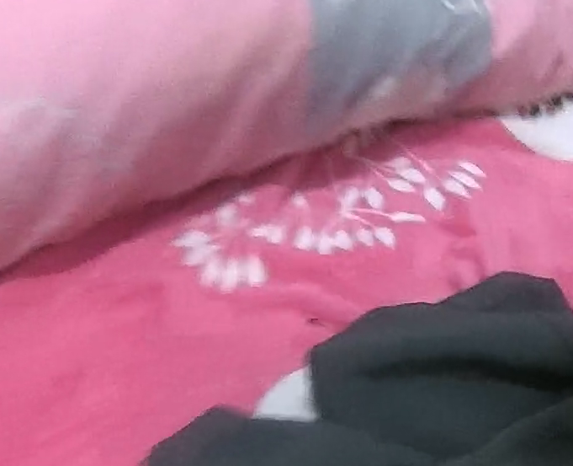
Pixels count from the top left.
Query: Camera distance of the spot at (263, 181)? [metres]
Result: 0.390 metres
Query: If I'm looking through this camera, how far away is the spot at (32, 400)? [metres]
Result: 0.290 metres
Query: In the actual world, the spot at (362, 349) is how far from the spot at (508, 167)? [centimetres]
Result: 20.9 centimetres
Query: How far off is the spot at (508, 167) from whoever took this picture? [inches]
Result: 16.3 inches
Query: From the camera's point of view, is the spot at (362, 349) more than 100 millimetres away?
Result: Yep
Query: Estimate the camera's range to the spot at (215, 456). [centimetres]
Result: 24.2 centimetres
